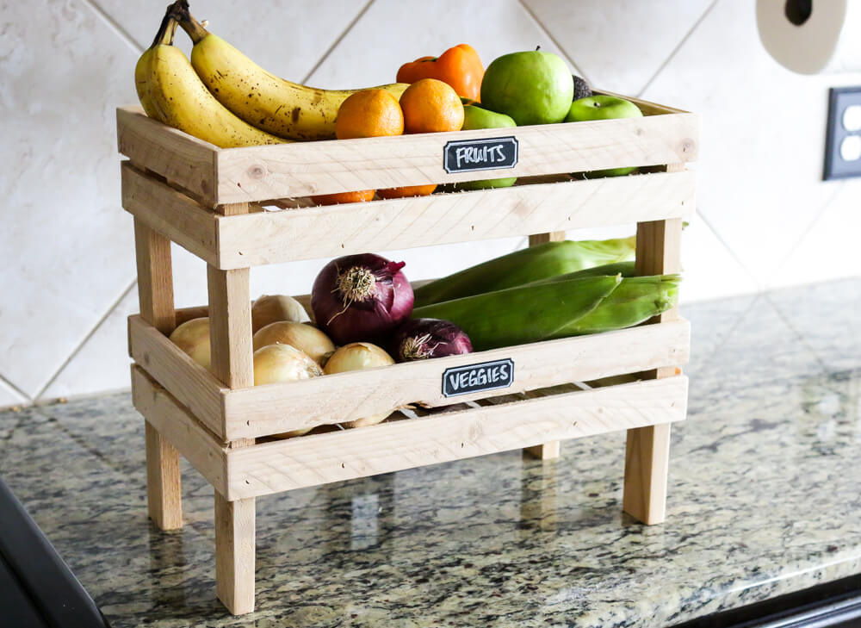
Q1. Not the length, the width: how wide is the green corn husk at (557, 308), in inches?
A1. My estimate is 1.9 inches.

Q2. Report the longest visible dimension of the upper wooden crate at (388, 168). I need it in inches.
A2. I'd guess 17.8 inches.

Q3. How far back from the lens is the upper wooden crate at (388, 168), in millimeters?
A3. Looks like 1237 millimeters.

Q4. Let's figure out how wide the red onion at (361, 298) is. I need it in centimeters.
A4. Approximately 8.9 centimeters.

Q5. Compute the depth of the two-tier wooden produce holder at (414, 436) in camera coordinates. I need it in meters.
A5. 1.305 meters, roughly.

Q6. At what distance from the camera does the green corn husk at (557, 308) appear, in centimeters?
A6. It's roughly 139.9 centimeters from the lens.

